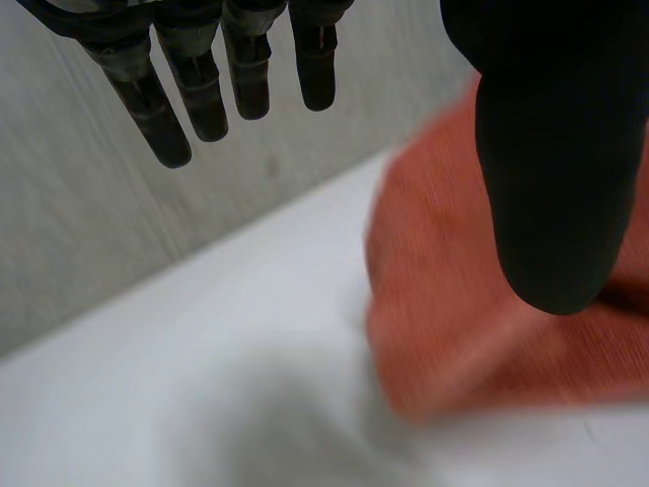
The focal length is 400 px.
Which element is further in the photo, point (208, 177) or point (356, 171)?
point (356, 171)

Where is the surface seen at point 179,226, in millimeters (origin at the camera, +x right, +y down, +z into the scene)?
(-224, -31, 611)

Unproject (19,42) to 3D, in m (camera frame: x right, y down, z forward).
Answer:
(-0.366, -0.245, 0.474)

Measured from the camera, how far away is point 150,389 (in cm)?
32.7

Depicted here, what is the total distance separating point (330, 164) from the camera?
764 millimetres

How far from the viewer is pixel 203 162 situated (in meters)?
0.62

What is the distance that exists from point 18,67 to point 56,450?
1.456 feet

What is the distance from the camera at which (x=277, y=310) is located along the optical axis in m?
0.39

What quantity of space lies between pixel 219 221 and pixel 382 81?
45.2cm

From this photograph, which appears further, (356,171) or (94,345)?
(356,171)

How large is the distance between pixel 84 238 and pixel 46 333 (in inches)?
5.27

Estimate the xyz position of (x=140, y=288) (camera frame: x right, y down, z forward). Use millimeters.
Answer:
(-268, 61, 575)

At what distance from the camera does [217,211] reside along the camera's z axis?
0.64m

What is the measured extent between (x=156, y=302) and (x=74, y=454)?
226 mm

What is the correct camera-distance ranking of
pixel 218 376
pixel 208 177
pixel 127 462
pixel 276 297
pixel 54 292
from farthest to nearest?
pixel 208 177 > pixel 54 292 > pixel 276 297 > pixel 218 376 > pixel 127 462

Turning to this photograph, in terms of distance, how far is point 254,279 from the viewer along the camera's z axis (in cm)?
45.3

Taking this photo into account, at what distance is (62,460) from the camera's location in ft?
0.94

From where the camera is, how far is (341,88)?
75.9 centimetres

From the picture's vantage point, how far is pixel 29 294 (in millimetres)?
509

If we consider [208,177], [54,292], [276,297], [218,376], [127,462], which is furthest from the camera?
[208,177]

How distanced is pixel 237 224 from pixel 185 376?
0.37 meters

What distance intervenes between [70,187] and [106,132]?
0.289 ft

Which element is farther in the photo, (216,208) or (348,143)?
(348,143)
